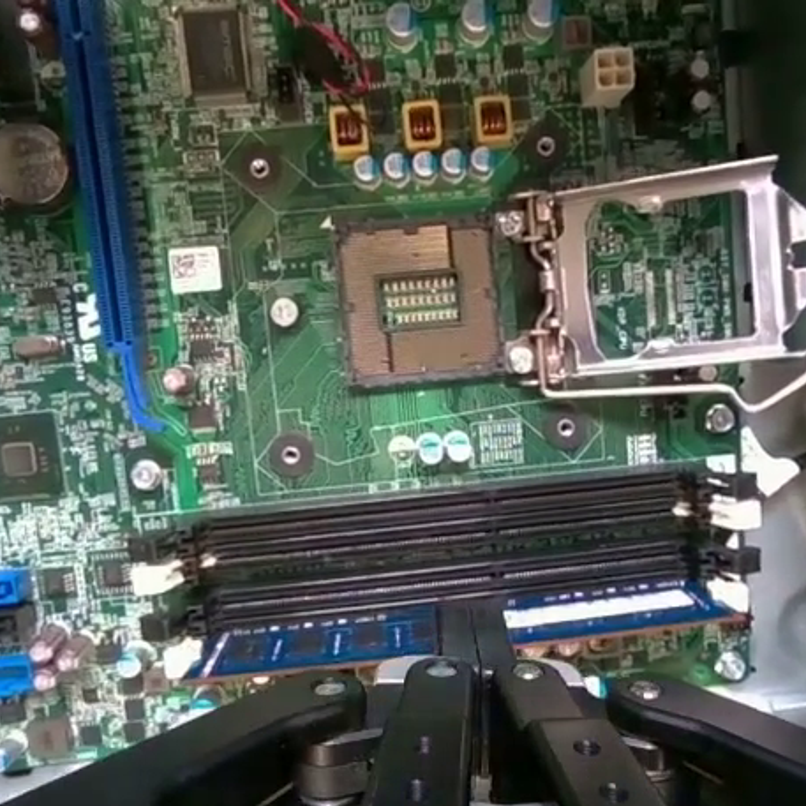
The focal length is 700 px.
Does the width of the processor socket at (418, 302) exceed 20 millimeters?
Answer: yes
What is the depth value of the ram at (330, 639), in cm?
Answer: 17.6 centimeters
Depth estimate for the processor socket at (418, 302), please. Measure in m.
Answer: 0.185 meters
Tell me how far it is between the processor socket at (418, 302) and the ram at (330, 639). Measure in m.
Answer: 0.090 meters
